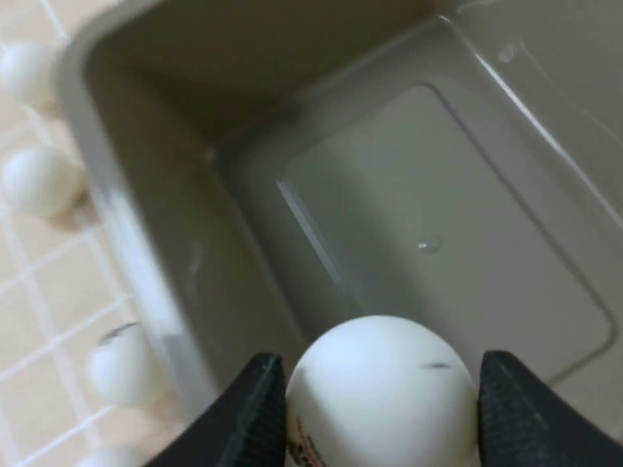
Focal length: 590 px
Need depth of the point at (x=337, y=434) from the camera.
3.9 in.
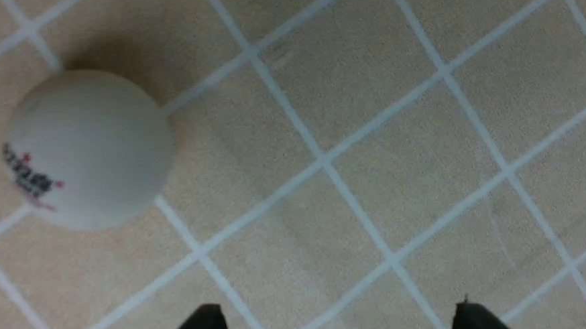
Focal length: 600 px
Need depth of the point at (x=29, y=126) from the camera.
5.5 in.
